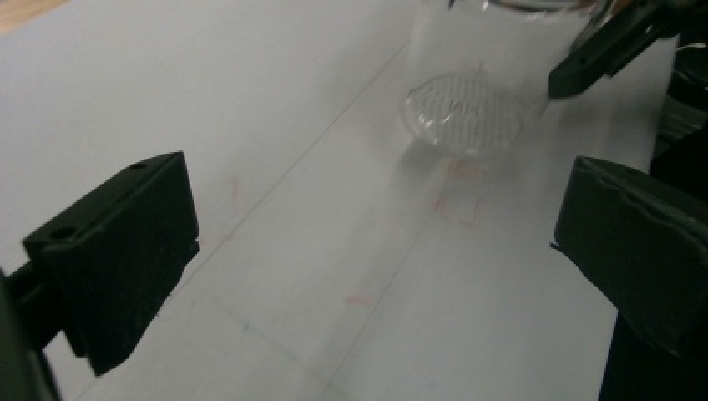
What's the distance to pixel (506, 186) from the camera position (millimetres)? 230 mm
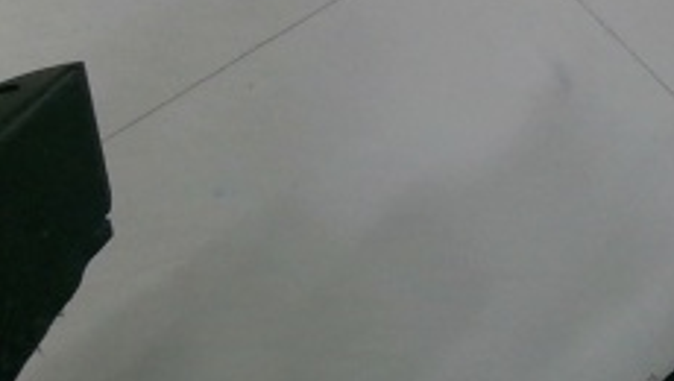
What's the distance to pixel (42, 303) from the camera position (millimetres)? 73 mm
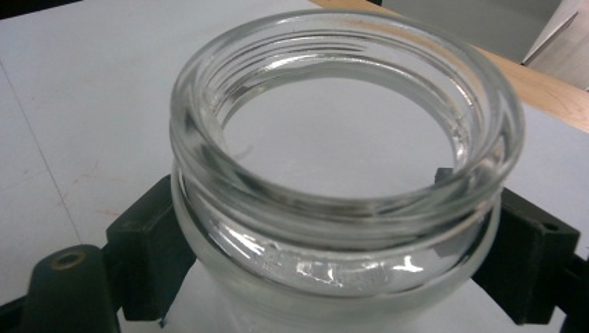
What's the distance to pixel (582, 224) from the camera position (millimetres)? 167 mm
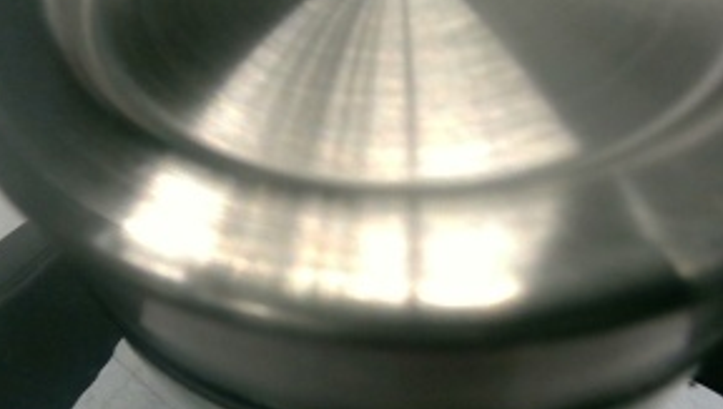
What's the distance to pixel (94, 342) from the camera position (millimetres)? 74 mm
